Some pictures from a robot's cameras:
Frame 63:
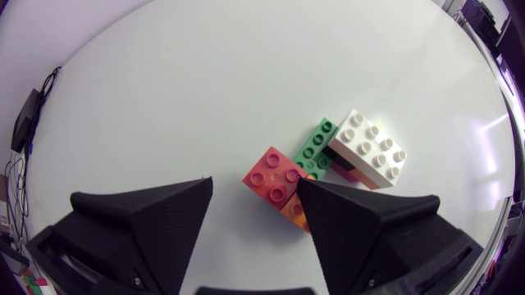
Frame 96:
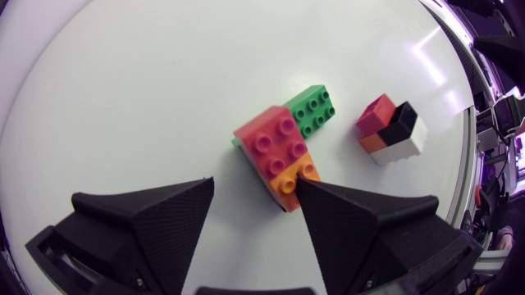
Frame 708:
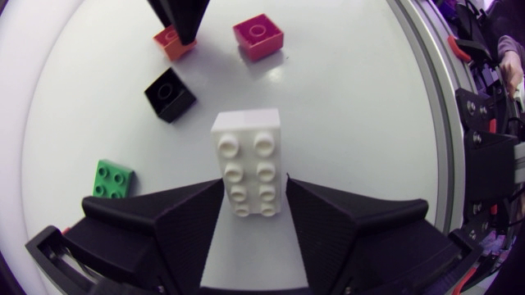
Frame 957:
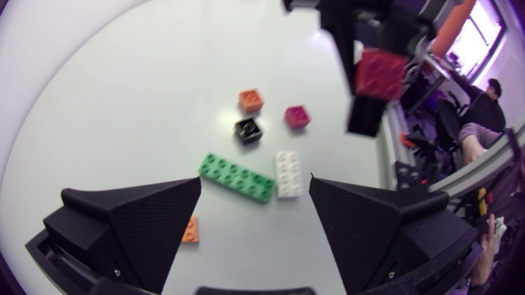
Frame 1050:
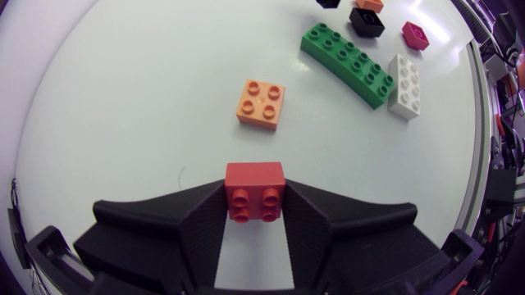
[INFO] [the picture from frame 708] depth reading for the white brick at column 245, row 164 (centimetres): 10.6
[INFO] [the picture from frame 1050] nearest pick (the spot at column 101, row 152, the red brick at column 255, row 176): red brick at column 255, row 176
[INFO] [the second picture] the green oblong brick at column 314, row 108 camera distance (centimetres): 15.0
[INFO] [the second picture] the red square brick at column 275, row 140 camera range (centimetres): 10.1
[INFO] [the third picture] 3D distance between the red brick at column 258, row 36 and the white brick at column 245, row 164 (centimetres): 10.0
